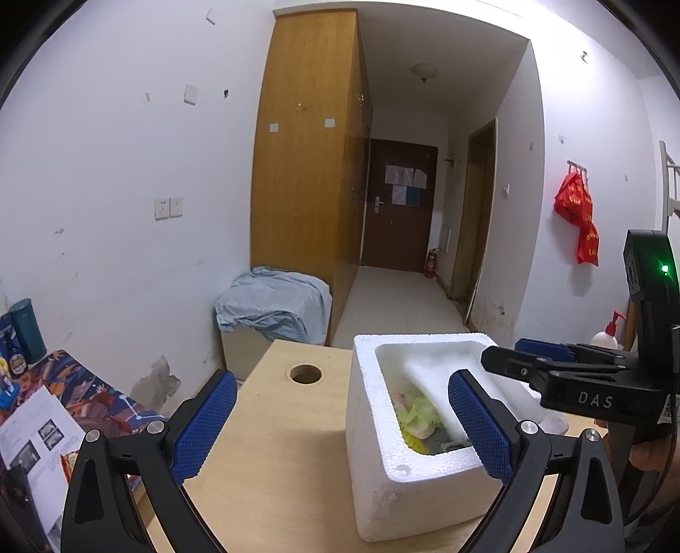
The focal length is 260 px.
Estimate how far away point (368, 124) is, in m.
2.77
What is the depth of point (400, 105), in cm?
300.4
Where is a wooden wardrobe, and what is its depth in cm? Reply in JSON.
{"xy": [310, 163], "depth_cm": 143.3}
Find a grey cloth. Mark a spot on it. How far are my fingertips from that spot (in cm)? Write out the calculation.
Where the fingertips would meet: pixel (340, 364), depth ≈ 13.1 cm
Grey cloth: pixel (281, 304), depth ≈ 132.5 cm
Forward = object depth - fingertip depth = 132.5 - 13.1 = 119.4 cm
Right of the fingertips ≈ -30.6 cm
Down from the fingertips ≈ 0.7 cm
Total distance = √(forward² + right² + down²) = √(119.4² + (-30.6)² + 0.7²) = 123.3 cm
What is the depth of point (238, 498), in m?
0.22
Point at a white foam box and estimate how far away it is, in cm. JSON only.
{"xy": [407, 492], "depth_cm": 12.8}
